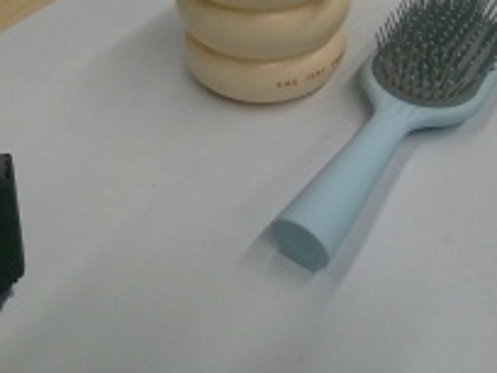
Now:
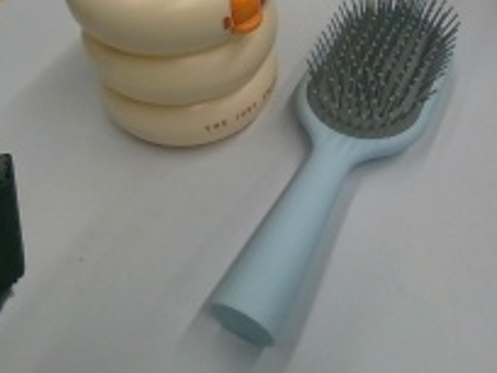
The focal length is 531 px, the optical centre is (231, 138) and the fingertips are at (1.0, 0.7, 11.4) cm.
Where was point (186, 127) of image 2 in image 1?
[259, 83]
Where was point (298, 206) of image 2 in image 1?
[358, 152]
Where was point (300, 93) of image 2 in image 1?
[366, 67]
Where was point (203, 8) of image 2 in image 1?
out of view
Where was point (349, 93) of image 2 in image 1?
[412, 64]
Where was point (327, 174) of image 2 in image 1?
[385, 133]
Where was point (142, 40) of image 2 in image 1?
out of view
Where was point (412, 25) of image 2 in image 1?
[477, 13]
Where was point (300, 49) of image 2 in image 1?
[370, 29]
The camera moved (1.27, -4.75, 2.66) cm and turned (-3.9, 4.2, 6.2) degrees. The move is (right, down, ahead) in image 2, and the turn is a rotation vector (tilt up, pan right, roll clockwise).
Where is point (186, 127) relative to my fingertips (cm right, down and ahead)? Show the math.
Same point in image 1: (259, 83)
Lens distortion: small
Without the rotation = (259, 83) rotated by (3.9, -4.2, -6.2) degrees = (212, 46)
Disparity in y = 46 − 127 = -81 px
Pixels from centre = 46 − 138 = -92 px
Depth = (focal length × move down − pixels from centre × move ahead) ÷ disparity = (531 × (-4.75) − (-92) × 2.66) ÷ (-81) = (-2522.25 − (-244.72)) ÷ (-81) = -2277.53 ÷ (-81) = 28.1 cm
Right of the camera = (x − centre x) × depth ÷ focal length = (186 − 231) × 28.1 ÷ 531 = -2.4 cm
Down from the camera = (y − centre y) × depth ÷ focal length = (127 − 138) × 28.1 ÷ 531 = -0.6 cm
From the fingertips = (right, down, depth) − fingertips = (-2.4, -0.6, 28.1) − (1.0, 0.7, 11.4) = (-3.4, -1.3, 16.7) cm
If I closed now, would that point be between the fingertips? no
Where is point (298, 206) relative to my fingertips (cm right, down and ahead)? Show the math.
Same point in image 1: (358, 152)
Lens distortion: small
Without the rotation = (358, 152) rotated by (3.9, -4.2, -6.2) degrees = (317, 104)
Disparity in y = 104 − 206 = -102 px
Pixels from centre = 104 − 138 = -34 px
Depth = (focal length × move down − pixels from centre × move ahead) ÷ disparity = (531 × (-4.75) − (-34) × 2.66) ÷ (-102) = (-2522.25 − (-90.44)) ÷ (-102) = -2431.81 ÷ (-102) = 23.8 cm
Right of the camera = (x − centre x) × depth ÷ focal length = (298 − 231) × 23.8 ÷ 531 = 3.0 cm
Down from the camera = (y − centre y) × depth ÷ focal length = (206 − 138) × 23.8 ÷ 531 = 3.0 cm
From the fingertips = (right, down, depth) − fingertips = (3.0, 3.0, 23.8) − (1.0, 0.7, 11.4) = (2.0, 2.3, 12.4) cm
If I closed now, would that point be between the fingertips? no
